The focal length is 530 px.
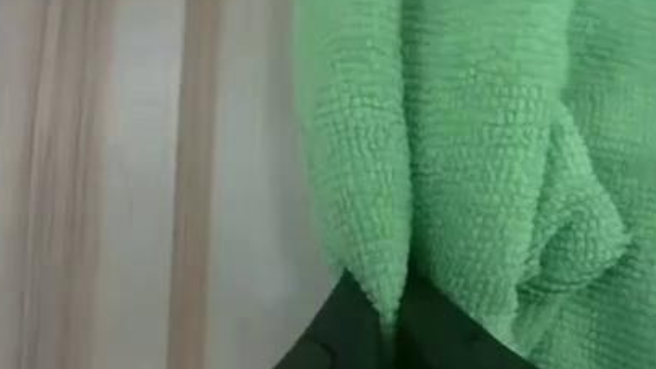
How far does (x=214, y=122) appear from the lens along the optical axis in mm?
108

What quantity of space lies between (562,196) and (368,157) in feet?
0.126

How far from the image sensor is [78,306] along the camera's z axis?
10.3 centimetres

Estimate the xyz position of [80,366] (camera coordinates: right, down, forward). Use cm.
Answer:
(-4.9, 3.6, 10.1)

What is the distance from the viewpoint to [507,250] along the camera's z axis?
0.302ft

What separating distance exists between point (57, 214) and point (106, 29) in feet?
0.129

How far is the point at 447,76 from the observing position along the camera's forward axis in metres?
0.098

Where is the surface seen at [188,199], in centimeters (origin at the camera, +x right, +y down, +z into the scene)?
(-2.8, 0.3, 10.6)

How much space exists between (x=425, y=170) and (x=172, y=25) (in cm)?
6.0

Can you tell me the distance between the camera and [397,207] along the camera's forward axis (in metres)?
0.092

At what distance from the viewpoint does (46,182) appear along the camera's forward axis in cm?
10.5

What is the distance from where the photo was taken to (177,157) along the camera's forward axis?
0.107 meters

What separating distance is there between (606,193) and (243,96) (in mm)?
75

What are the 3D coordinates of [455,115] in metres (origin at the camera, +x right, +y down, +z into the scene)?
(0.023, -0.012, 0.096)

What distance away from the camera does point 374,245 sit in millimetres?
90

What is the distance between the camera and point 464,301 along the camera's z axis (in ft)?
0.306

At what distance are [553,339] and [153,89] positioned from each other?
0.312ft
